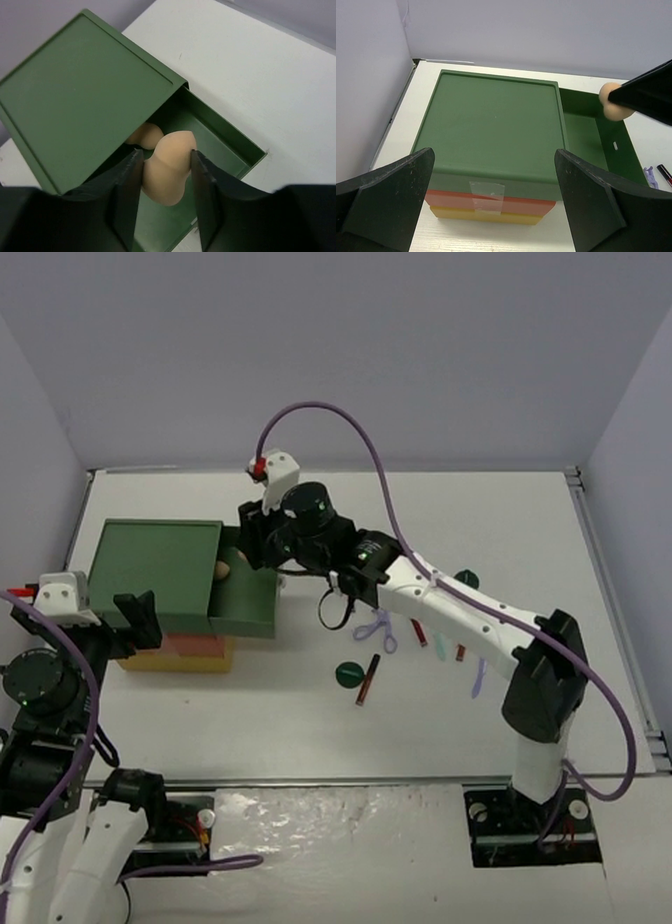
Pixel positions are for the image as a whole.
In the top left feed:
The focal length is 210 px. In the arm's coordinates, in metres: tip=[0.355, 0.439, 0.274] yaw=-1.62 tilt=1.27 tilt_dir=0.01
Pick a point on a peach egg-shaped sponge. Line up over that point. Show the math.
Peach egg-shaped sponge: at (169, 169)
Where the gripper would land: (166, 154)
Gap right in the picture ≈ 0.003 m
Gap up in the picture ≈ -0.012 m
Picture right, in the arm's axes = (cos(yaw), sin(yaw)) = (cos(-1.62), sin(-1.62)) = (-0.049, -0.999)
Picture up, in the arm's axes = (-sin(yaw), cos(yaw)) = (0.999, -0.049)
Move = gap right × picture right + gap up × picture up = 0.003 × (-0.049, -0.999) + (-0.012) × (0.999, -0.049) = (-0.012, -0.002) m
Target = tip + move = (0.355, 0.439) + (-0.012, -0.002) = (0.343, 0.437) m
Length of the move = √((-0.012)² + (-0.002)²) = 0.012 m
Already lined up (within 0.02 m)? 0.012 < 0.02, so yes
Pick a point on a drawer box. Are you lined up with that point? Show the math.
Drawer box: at (79, 94)
Where the gripper would land: (166, 154)
Gap right in the picture ≈ -0.112 m
Gap up in the picture ≈ 0.089 m
Picture right, in the arm's axes = (cos(yaw), sin(yaw)) = (cos(-1.62), sin(-1.62)) = (-0.049, -0.999)
Picture up, in the arm's axes = (-sin(yaw), cos(yaw)) = (0.999, -0.049)
Move = gap right × picture right + gap up × picture up = -0.112 × (-0.049, -0.999) + 0.089 × (0.999, -0.049) = (0.094, 0.108) m
Target = tip + move = (0.355, 0.439) + (0.094, 0.108) = (0.449, 0.547) m
Length of the move = √(0.094² + 0.108²) = 0.143 m
Lined up (within 0.02 m)? 0.143 ≥ 0.02, so no
